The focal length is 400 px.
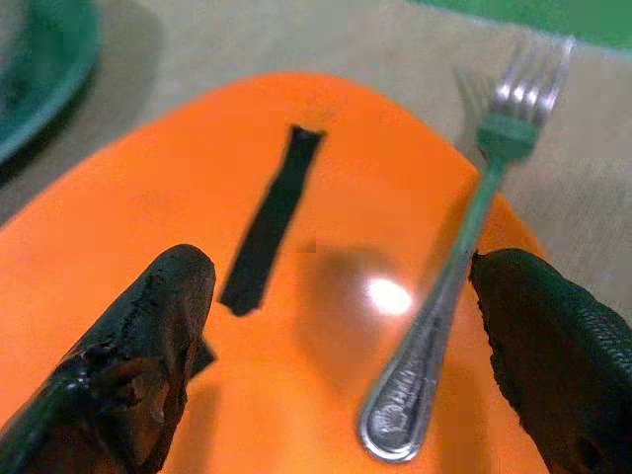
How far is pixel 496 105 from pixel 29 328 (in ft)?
0.749

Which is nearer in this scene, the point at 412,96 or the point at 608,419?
the point at 608,419

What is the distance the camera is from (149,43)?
25.2 cm

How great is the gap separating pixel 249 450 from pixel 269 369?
2.6 cm

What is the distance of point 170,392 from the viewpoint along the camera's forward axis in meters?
0.071

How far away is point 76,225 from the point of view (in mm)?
164

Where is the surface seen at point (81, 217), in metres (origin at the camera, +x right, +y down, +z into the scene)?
(-0.098, -0.006, 0.165)

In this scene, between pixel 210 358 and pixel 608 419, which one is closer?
pixel 608 419

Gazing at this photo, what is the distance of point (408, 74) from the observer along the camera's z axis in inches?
8.72

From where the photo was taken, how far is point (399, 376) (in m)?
0.134

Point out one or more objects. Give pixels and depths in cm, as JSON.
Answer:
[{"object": "silver fork", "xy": [449, 285], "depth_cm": 14.5}]

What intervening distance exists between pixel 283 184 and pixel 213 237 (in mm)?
39

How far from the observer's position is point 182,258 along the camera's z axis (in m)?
0.086

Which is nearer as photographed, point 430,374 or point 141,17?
point 430,374

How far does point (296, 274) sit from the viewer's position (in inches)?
6.20

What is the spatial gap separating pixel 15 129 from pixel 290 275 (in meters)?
0.140

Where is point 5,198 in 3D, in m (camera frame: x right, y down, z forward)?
(-0.147, -0.016, 0.187)

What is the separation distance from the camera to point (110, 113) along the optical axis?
221 millimetres
